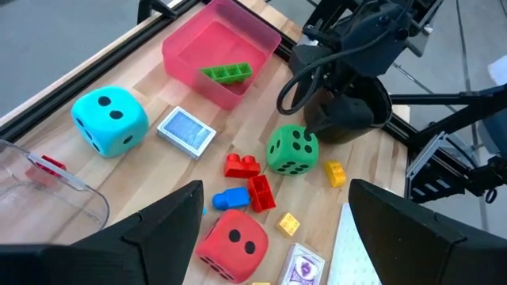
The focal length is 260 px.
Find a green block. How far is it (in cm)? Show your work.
Location: (226, 73)
Edges: (225, 65), (228, 84)
Span in pixels = √((228 - 225)² + (84 - 65)²) = 19 px
Physical span ≈ 4.0 cm
Distance = focal length × physical span / span in pixels = 260 × 4.0 / 19 = 54.7 cm
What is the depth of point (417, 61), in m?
2.928
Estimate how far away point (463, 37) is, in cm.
384.6
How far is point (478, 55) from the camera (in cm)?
375.7
